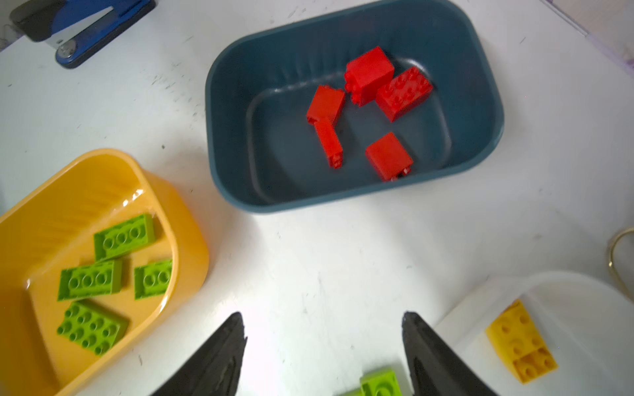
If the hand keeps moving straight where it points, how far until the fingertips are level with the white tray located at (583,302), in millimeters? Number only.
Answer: 52
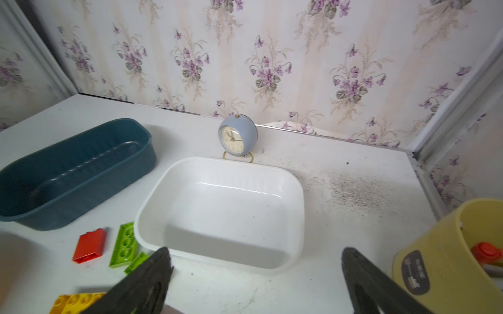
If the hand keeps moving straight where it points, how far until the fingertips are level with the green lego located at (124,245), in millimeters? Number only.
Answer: 135
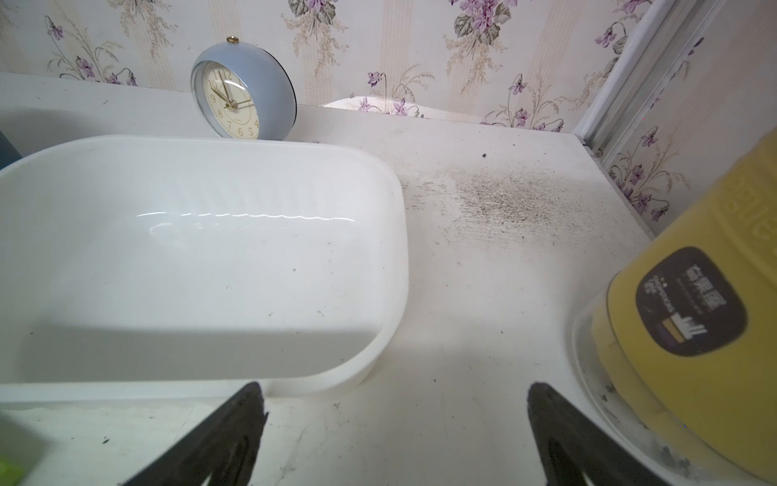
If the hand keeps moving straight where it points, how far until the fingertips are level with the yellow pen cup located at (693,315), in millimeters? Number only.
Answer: 24
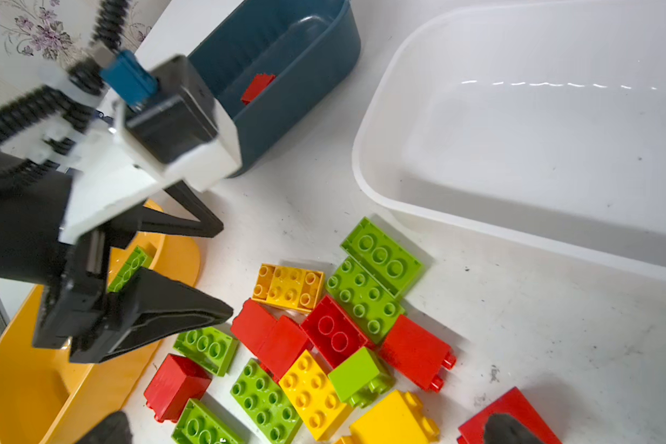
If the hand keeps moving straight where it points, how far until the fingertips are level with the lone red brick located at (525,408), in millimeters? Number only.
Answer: 66
